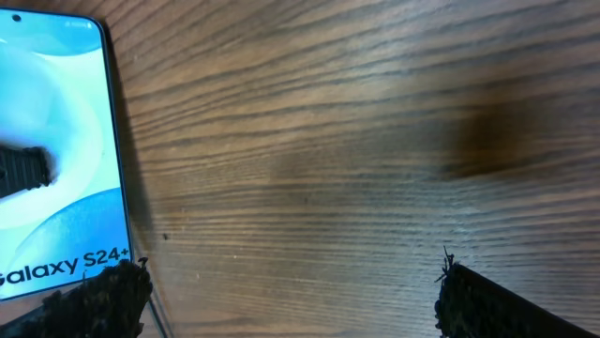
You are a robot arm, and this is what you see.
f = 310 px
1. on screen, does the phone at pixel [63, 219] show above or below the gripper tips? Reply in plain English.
The phone at pixel [63, 219] appears above the gripper tips in the photo.
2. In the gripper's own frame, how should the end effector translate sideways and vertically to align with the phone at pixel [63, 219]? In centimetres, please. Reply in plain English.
The in-plane displacement from the gripper axis to the phone at pixel [63, 219] amounts to 14.0 cm left and 3.1 cm down.
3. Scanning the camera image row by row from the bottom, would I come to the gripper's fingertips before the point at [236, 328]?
No.
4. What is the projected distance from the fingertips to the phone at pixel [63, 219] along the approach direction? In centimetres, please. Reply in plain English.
Counting only the direction the gripper points, the phone at pixel [63, 219] is ahead of the jaw tips by 7.8 cm.
